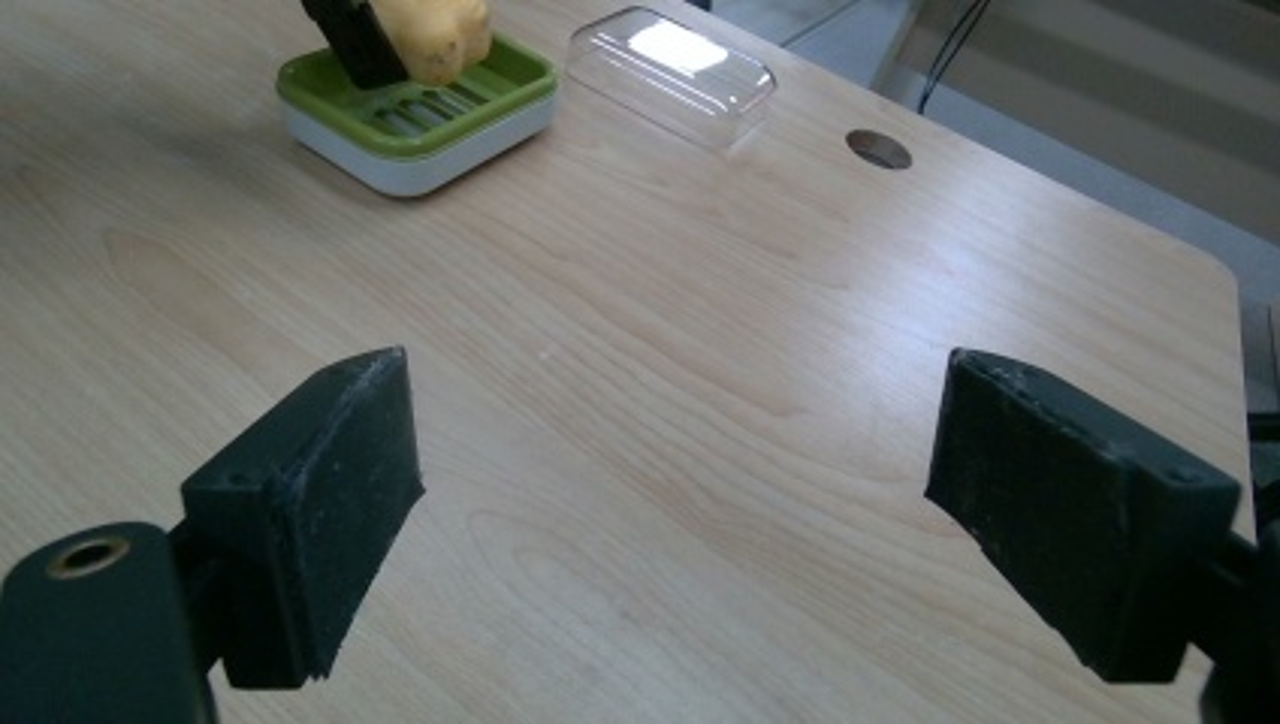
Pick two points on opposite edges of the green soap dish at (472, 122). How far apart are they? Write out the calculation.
True span ≈ 13.2 cm
Edge pixels: (288, 129), (550, 106)
Span in pixels = √((550 − 288)² + (129 − 106)²) = 263 px
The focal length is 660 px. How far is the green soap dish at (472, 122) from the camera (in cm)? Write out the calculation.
Distance = focal length × true span ÷ span in pixels = 660 × 13.2 ÷ 263 = 33.1 cm
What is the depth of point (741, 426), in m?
0.274
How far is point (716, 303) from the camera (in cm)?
32.1
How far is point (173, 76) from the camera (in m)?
0.360
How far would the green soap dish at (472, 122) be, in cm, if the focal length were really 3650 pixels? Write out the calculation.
Distance = focal length × true span ÷ span in pixels = 3650 × 13.2 ÷ 263 = 183.2 cm
